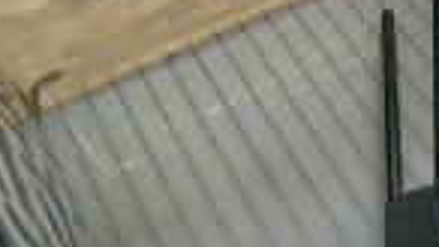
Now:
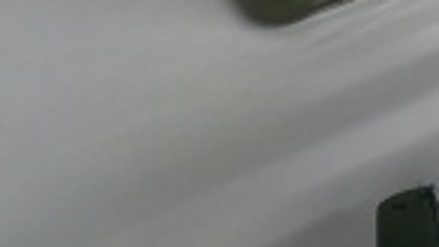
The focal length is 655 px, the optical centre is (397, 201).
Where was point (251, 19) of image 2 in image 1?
out of view
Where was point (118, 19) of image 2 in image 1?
out of view
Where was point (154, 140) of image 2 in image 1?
out of view
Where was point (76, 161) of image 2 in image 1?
out of view
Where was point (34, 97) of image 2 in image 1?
out of view
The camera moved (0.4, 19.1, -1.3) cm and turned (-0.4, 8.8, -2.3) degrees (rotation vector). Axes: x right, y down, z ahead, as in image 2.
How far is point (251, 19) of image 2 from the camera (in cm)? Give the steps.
Same point in image 1: out of view, so can't triangulate
Depth by eye ≈ 15.3 cm
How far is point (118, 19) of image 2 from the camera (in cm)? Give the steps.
Same point in image 1: out of view, so can't triangulate
Depth by eye ≈ 14.7 cm
